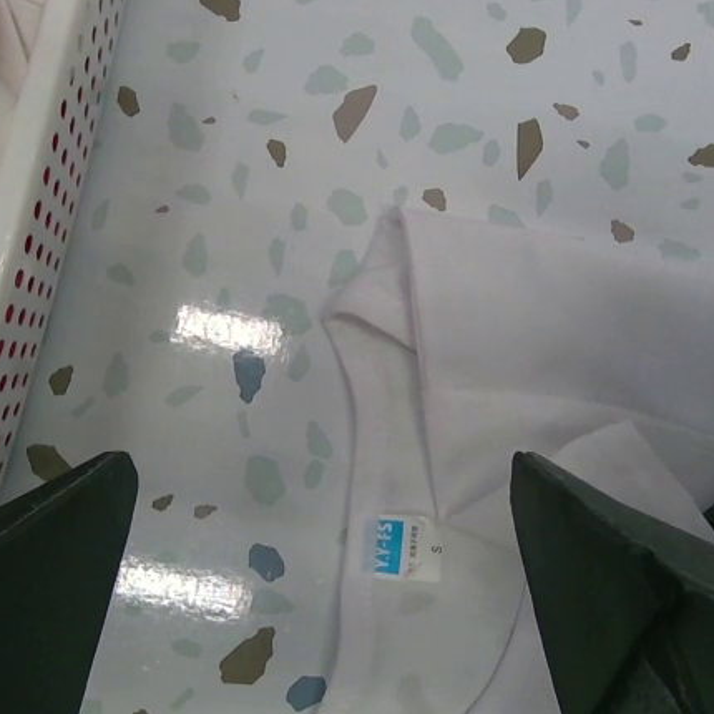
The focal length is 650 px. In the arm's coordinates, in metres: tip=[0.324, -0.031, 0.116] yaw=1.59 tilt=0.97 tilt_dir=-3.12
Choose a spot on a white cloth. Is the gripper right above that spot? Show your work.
White cloth: pixel (490, 342)
Spot straight below the gripper: (330, 457)
Offset right in the image ≈ 0.064 m
Offset up in the image ≈ 0.046 m
Image right, in the arm's axes = (cos(yaw), sin(yaw)) = (cos(1.59), sin(1.59)) = (-0.019, 1.000)
Image up, in the arm's axes = (-sin(yaw), cos(yaw)) = (-1.000, -0.019)
Move = offset right · image right + offset up · image up = 0.064 · (-0.019, 1.000) + 0.046 · (-1.000, -0.019) = (-0.047, 0.063) m
Goal = tip + move = (0.324, -0.031) + (-0.047, 0.063) = (0.277, 0.032) m
Length of the move = √((-0.047)² + 0.063²) = 0.079 m
Lined up (within 0.02 m)? 0.079 ≥ 0.02, so no
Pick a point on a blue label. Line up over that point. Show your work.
Blue label: pixel (391, 530)
Spot straight below the gripper: (330, 457)
Offset right in the image ≈ 0.023 m
Offset up in the image ≈ -0.027 m
Image right, in the arm's axes = (cos(yaw), sin(yaw)) = (cos(1.59), sin(1.59)) = (-0.019, 1.000)
Image up, in the arm's axes = (-sin(yaw), cos(yaw)) = (-1.000, -0.019)
Move = offset right · image right + offset up · image up = 0.023 · (-0.019, 1.000) + (-0.027) · (-1.000, -0.019) = (0.027, 0.024) m
Goal = tip + move = (0.324, -0.031) + (0.027, 0.024) = (0.351, -0.007) m
Length of the move = √(0.027² + 0.024²) = 0.036 m
Lined up before moving (within 0.02 m)? 0.036 ≥ 0.02, so no
